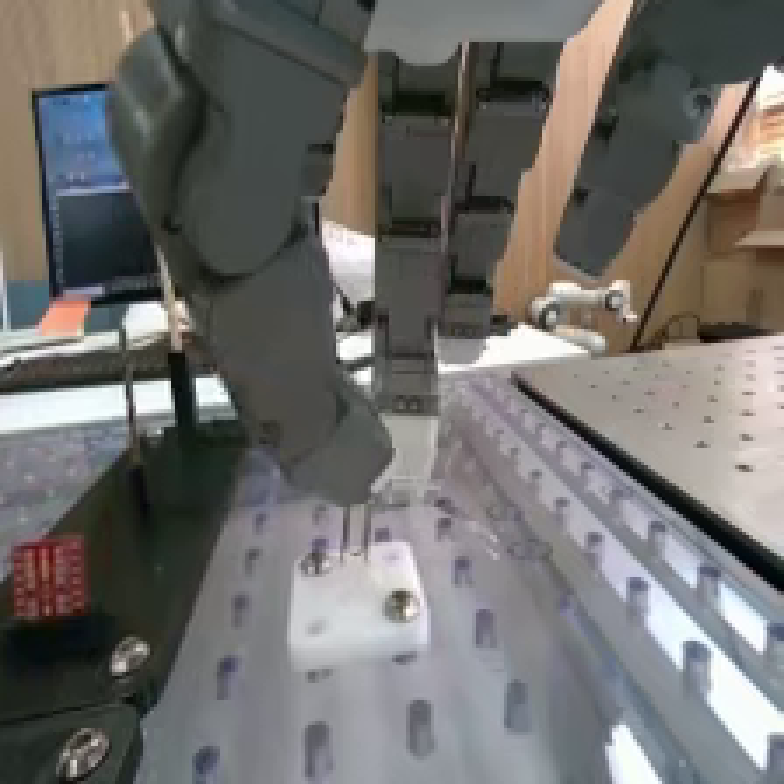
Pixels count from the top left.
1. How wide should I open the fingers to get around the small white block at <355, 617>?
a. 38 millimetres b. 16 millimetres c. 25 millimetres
a. 38 millimetres
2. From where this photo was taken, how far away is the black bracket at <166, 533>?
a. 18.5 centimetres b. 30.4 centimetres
a. 18.5 centimetres
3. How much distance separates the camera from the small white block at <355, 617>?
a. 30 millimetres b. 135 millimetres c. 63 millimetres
b. 135 millimetres
